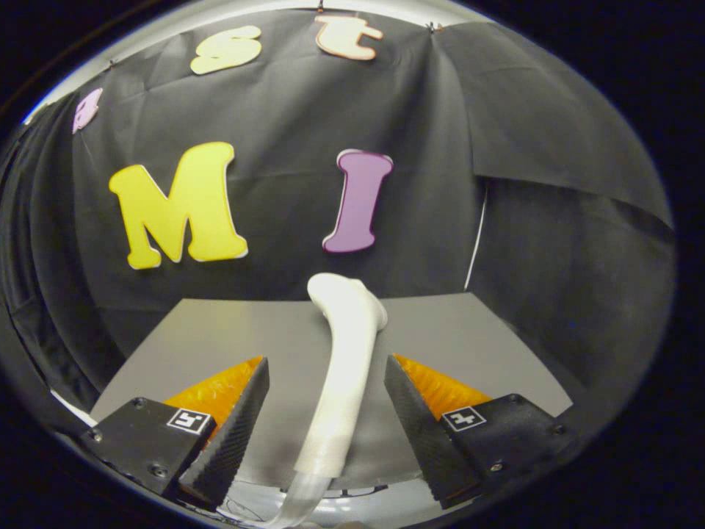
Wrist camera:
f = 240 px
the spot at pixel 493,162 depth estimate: 42.5 centimetres
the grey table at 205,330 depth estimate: 24.2 centimetres
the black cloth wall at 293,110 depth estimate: 39.7 centimetres
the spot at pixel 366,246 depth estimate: 57.3 centimetres
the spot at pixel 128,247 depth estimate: 36.5 centimetres
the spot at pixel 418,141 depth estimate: 48.2 centimetres
